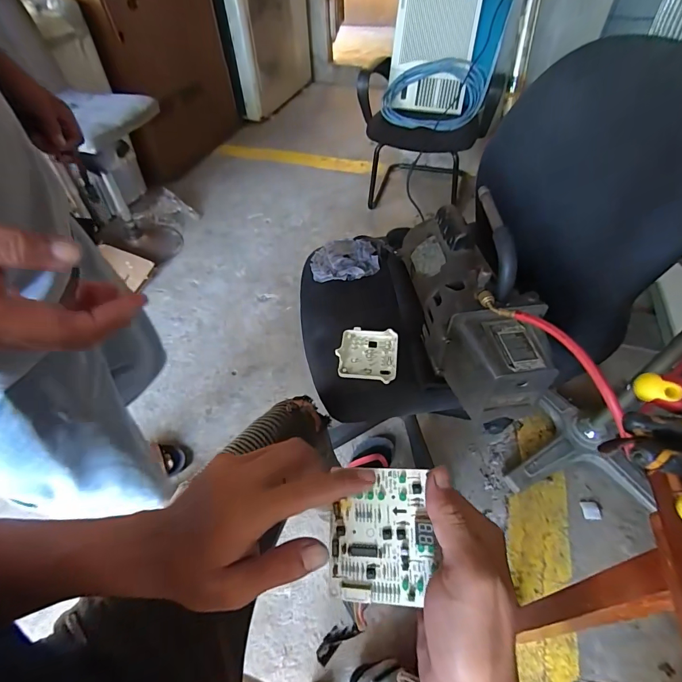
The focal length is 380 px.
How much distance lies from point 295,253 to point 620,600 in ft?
5.17

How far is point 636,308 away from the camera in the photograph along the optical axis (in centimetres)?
145.7

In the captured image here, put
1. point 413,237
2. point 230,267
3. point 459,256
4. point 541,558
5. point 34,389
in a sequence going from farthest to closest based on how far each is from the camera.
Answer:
point 230,267 → point 541,558 → point 413,237 → point 459,256 → point 34,389

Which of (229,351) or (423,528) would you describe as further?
(229,351)

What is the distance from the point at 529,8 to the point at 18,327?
196.6 centimetres

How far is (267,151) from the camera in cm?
254.8

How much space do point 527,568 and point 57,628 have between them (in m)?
0.94

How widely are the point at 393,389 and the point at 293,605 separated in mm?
610

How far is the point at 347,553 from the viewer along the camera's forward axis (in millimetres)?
277

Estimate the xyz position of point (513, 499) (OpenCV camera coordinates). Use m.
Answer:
(0.458, 0.421, 1.011)

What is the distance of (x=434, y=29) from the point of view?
5.682ft

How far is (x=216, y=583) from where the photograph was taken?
257 millimetres

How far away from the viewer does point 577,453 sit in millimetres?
1058

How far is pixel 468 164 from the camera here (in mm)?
2090

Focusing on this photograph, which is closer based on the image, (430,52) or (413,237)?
(413,237)

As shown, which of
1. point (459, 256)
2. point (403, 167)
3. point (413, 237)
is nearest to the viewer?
point (459, 256)

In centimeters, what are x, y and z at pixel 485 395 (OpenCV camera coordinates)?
(20.7, 7.9, 54.6)

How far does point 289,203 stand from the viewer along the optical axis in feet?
6.55

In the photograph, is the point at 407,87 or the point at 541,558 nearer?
the point at 541,558

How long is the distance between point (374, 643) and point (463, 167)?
2143 mm

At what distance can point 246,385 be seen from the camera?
129.7 centimetres

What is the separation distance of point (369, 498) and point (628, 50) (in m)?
0.75

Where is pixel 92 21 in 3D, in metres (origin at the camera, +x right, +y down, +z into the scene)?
(-1.076, -1.382, 1.650)
